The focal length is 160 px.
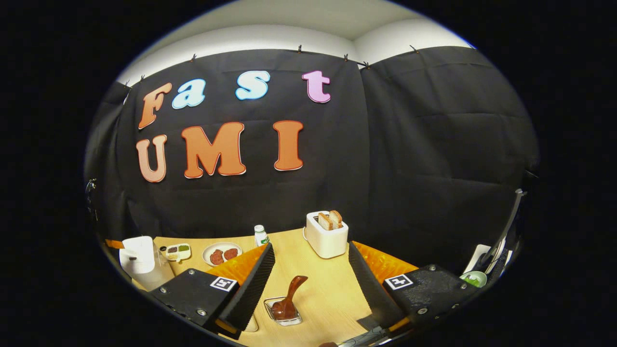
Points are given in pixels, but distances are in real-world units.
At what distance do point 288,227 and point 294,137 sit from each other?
0.61 meters

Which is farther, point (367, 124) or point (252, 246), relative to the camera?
point (367, 124)

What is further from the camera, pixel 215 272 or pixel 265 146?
pixel 265 146

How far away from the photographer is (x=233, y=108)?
26.27 inches

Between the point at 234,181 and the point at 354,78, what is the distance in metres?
1.10

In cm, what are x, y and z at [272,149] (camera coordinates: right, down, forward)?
(-19.4, -16.5, 79.1)

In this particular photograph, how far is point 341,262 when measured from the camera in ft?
1.67

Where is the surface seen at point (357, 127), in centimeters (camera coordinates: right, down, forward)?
(31.7, -36.2, 93.6)

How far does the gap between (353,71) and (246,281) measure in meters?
1.27

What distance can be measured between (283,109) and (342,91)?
43.4cm

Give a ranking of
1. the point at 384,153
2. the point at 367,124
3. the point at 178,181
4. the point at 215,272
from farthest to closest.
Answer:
the point at 367,124
the point at 384,153
the point at 178,181
the point at 215,272

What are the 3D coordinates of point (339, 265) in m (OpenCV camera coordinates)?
(0.115, 0.387, 0.496)

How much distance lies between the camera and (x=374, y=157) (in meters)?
0.93

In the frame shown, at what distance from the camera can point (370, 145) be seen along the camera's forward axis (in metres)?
0.95

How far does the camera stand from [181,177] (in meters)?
0.63

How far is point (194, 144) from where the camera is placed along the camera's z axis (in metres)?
0.63

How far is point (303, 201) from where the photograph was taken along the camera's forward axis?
2.990 ft

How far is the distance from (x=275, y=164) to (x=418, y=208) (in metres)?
0.83

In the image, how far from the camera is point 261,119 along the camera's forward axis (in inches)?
28.98

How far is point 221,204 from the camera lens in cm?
73.9

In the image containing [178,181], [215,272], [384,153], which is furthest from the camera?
[384,153]

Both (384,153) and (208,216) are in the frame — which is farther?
(384,153)

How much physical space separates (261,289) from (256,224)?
0.82 metres
